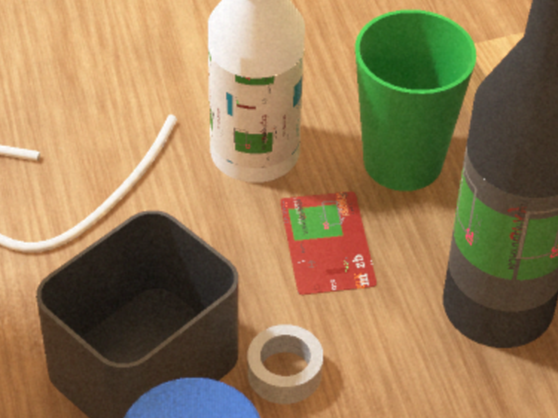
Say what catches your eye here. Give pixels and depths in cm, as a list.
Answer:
- bin [136, 314]: 101.2 cm
- bottle [526, 165]: 86.9 cm
- card [328, 243]: 105.7 cm

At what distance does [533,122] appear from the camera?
0.853m

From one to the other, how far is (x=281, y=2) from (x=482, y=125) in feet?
0.625

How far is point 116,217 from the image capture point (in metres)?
1.069

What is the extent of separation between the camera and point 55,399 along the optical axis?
97.2cm

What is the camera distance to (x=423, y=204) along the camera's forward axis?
3.550 feet

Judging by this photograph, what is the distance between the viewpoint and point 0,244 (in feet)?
3.440

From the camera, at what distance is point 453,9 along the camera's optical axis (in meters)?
1.218

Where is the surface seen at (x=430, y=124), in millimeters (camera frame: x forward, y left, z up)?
(1028, -102, 57)

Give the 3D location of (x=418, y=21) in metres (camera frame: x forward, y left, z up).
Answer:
(1.055, -0.097, 0.130)

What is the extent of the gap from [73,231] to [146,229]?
0.091m

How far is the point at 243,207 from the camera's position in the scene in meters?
1.078

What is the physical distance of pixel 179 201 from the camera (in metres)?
1.080

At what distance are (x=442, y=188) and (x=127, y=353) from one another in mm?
259
